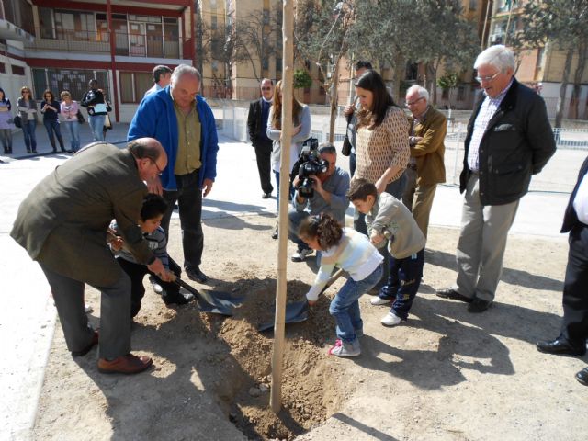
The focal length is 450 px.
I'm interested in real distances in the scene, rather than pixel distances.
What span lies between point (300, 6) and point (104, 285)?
41499 mm

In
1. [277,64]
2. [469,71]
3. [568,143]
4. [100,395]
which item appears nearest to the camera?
[100,395]

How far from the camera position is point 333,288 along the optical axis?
414 cm

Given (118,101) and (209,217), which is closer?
(209,217)

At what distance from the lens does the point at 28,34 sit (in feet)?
68.2

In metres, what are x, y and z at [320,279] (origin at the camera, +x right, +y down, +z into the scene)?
(0.17, 0.38, 2.88)

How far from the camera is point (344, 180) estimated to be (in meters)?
4.18

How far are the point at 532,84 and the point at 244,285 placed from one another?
4056 centimetres

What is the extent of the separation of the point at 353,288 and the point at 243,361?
939 millimetres

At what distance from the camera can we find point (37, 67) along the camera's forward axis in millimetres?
22078

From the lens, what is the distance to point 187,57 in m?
24.0

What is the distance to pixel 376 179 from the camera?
3.75 metres

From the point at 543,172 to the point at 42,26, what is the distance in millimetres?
24321

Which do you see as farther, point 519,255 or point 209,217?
point 209,217

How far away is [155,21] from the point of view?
24.4m

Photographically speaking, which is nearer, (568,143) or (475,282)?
(475,282)

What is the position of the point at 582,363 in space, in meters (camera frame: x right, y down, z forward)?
(2.00, 0.99, 3.12)

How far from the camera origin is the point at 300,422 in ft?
9.07

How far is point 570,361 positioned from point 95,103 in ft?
35.5

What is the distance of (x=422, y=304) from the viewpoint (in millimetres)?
3941

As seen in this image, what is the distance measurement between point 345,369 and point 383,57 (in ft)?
96.8

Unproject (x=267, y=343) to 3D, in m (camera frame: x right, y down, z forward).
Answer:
(-0.20, 0.91, 3.36)

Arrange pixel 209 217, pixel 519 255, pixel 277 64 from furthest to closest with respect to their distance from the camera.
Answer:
pixel 277 64
pixel 209 217
pixel 519 255
